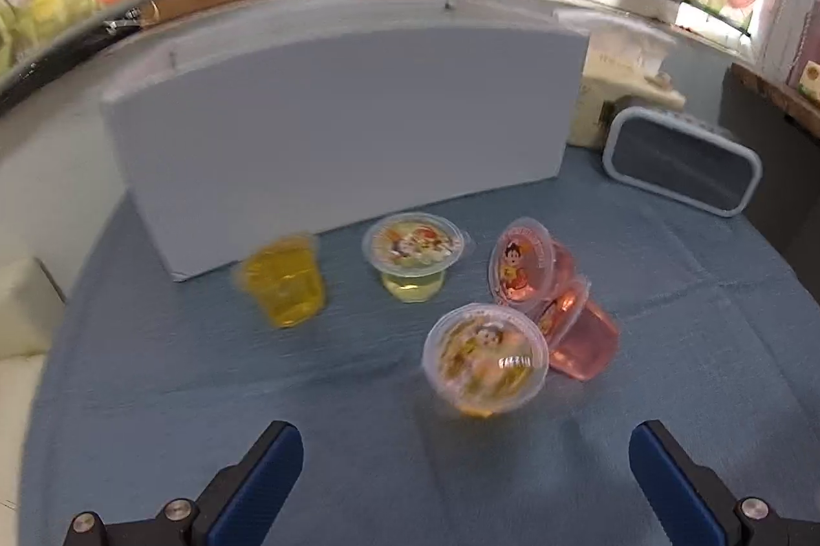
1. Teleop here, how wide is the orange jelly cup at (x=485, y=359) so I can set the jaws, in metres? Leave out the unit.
0.048
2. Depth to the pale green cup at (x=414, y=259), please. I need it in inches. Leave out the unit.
7.1
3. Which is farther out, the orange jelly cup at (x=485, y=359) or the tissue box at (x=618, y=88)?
tissue box
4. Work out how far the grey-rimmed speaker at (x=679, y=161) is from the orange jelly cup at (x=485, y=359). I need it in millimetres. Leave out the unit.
252
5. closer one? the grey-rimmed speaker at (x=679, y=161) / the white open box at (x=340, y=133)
white open box
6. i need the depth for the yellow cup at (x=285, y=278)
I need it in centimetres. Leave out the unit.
17.0
